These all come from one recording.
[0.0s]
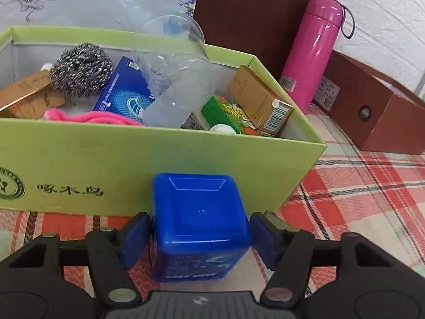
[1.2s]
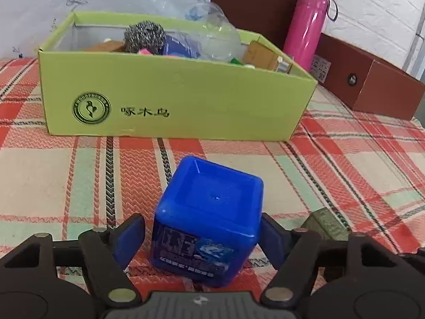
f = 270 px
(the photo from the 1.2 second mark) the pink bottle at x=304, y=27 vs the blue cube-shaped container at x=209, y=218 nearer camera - The blue cube-shaped container
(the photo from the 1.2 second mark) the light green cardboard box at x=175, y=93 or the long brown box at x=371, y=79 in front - The light green cardboard box
